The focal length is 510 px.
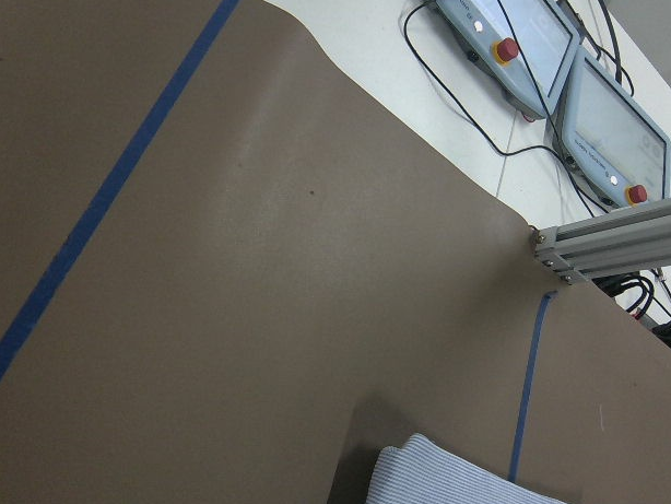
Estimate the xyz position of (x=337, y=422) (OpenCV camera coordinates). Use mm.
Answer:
(1, 122, 362)

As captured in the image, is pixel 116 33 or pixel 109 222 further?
pixel 116 33

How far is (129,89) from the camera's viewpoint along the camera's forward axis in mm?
325

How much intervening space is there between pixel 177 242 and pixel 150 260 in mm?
21

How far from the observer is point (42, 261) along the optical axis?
278mm

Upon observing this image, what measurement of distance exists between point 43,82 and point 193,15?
0.119m

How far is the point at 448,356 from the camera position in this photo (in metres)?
0.435

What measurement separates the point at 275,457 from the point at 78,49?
286 millimetres

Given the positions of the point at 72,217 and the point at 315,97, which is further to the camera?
the point at 315,97

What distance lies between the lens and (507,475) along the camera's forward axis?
447mm

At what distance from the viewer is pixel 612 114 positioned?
86.0 centimetres

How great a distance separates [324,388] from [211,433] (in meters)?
0.086

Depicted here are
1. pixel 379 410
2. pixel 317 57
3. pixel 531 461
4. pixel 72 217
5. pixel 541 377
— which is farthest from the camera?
pixel 541 377

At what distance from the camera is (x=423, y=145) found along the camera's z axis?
0.470 m

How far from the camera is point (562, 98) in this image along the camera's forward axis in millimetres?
803

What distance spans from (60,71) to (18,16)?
37 millimetres

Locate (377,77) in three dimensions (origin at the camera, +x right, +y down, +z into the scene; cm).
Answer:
(5.0, -20.7, 60.5)

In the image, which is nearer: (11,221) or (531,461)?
(11,221)

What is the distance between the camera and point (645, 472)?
0.568m

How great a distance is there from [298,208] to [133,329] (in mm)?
146

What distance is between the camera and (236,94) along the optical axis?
36.9 centimetres

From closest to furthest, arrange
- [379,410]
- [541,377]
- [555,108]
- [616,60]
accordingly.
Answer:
[379,410]
[541,377]
[555,108]
[616,60]

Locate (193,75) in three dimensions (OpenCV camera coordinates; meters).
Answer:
(-0.098, -0.122, 0.353)
